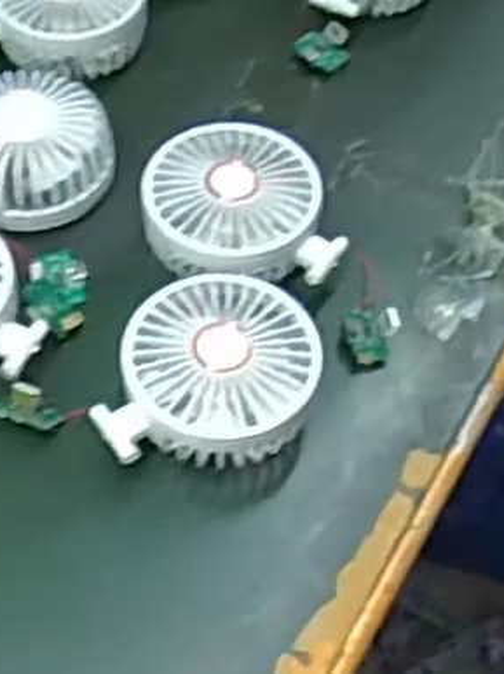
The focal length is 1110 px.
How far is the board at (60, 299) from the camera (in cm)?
56.1
